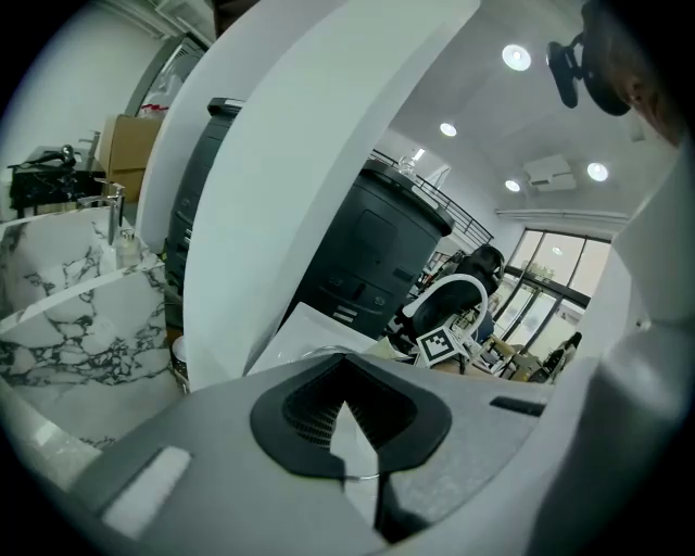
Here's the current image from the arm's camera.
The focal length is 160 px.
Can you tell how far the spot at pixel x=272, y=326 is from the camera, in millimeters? 421 mm.
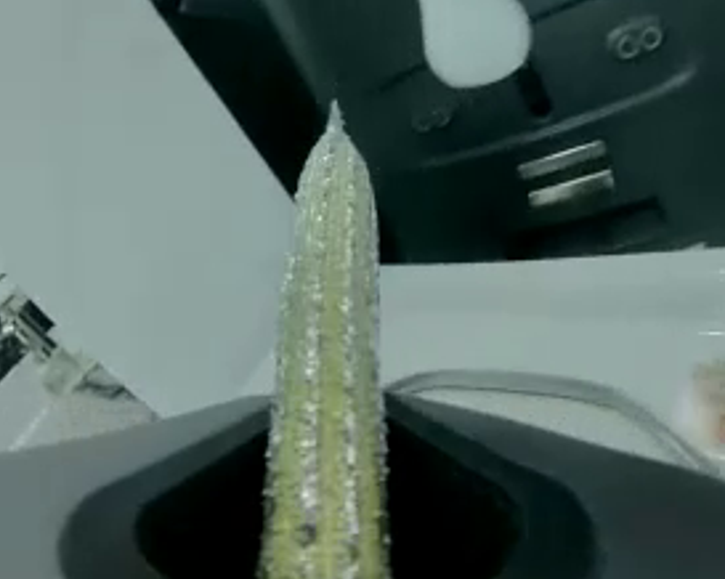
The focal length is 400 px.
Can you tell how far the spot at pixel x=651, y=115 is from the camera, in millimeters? 351 mm.
